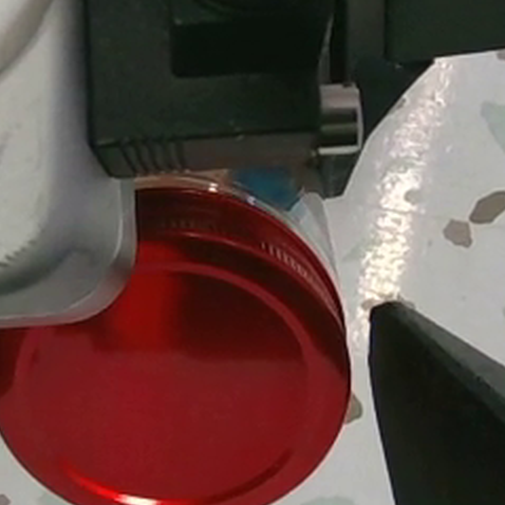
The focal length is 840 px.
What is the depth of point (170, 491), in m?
0.151
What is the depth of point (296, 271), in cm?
13.3
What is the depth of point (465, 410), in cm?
9.9
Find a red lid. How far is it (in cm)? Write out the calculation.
Position in the image: (180, 408)
Endpoints: (59, 495), (309, 249)
Size in pixels = √((309 − 59)² + (495 − 249)²) = 351 px
True size ≈ 6.4 cm
Depth = focal length × true size / size in pixels = 840 × 6.4 / 351 = 15.3 cm
